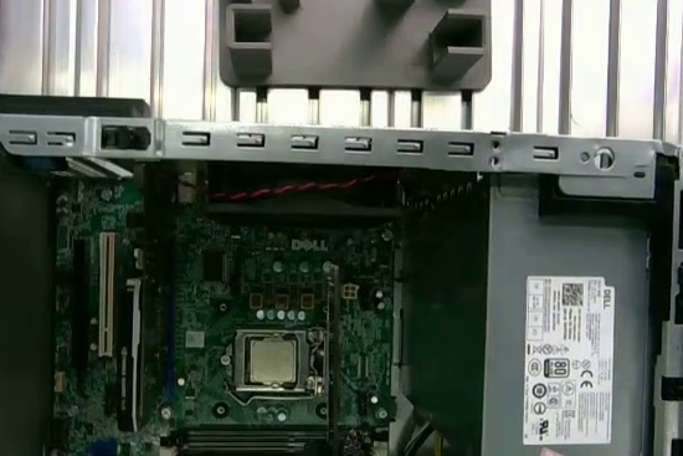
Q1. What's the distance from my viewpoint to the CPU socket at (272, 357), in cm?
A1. 35 cm.

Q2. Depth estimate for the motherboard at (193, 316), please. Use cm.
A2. 36 cm.

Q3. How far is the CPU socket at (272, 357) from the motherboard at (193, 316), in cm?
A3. 6 cm.

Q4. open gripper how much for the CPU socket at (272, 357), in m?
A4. 0.05 m.

